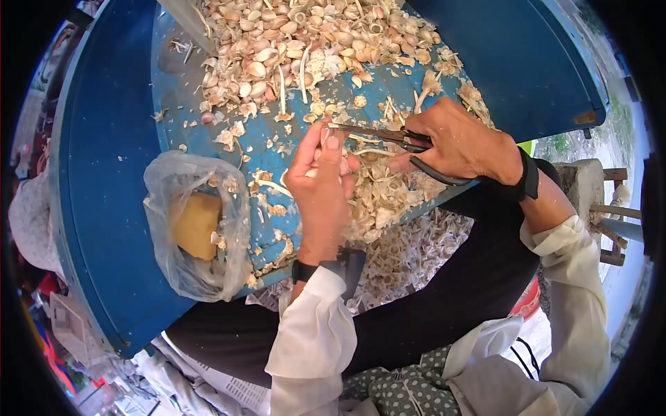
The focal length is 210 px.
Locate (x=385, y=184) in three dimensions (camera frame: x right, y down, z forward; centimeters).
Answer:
(7.3, -3.2, 29.2)

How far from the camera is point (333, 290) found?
234 mm

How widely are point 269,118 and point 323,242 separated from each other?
0.215m

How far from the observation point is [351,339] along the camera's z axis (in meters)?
0.237

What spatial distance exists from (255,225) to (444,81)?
40.3 cm

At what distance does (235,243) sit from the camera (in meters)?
0.289

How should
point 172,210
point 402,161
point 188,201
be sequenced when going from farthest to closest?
point 188,201 > point 172,210 > point 402,161

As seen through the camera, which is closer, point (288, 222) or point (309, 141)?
point (309, 141)

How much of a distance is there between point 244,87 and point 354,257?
305 millimetres

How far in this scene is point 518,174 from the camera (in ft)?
0.503

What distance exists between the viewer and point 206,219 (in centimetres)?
28.8

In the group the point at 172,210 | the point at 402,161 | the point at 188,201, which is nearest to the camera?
the point at 402,161

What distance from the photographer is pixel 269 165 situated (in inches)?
12.35

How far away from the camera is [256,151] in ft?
1.025

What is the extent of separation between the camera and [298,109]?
308 mm

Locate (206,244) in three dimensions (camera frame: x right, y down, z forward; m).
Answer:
(-0.196, 0.057, 0.286)

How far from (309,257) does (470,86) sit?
1.304ft

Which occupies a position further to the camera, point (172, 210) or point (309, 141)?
point (172, 210)

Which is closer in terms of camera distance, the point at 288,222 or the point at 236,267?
the point at 236,267

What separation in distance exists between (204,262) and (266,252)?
0.365 ft

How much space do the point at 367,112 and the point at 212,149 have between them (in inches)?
10.36

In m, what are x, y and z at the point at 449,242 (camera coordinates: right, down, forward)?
(0.357, 0.107, 0.579)

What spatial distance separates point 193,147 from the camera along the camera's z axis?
1.039ft
